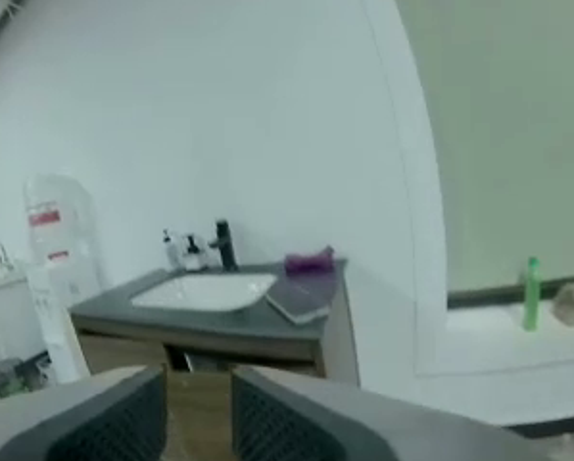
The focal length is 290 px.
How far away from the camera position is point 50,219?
3.771 ft

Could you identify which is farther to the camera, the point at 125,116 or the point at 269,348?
the point at 125,116

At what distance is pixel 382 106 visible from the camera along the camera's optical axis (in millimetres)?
875

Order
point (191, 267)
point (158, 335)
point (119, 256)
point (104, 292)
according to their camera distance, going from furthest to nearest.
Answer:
point (119, 256)
point (191, 267)
point (104, 292)
point (158, 335)

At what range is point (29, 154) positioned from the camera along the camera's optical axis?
1400 millimetres

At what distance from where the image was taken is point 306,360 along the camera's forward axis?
0.555 m

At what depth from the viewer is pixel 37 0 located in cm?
115.0

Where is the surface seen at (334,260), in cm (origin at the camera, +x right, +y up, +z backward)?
(15.8, -9.6, -97.8)

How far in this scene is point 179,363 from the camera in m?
0.662

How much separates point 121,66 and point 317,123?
3.104 feet

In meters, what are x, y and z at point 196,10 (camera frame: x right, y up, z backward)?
(-0.297, 0.871, -0.940)

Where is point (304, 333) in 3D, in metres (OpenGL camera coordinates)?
(0.037, -0.188, -0.532)

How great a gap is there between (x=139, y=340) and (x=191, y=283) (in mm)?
346

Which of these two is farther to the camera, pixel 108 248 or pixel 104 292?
pixel 108 248

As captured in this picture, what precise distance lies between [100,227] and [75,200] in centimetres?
22.4

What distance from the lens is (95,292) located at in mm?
1332

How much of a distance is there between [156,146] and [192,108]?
0.780ft

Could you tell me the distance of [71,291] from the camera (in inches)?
47.03

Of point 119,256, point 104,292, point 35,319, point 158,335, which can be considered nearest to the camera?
point 158,335

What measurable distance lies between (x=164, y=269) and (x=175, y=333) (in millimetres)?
628

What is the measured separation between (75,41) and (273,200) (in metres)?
1.415

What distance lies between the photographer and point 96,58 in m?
1.109

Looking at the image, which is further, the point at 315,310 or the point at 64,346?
the point at 64,346
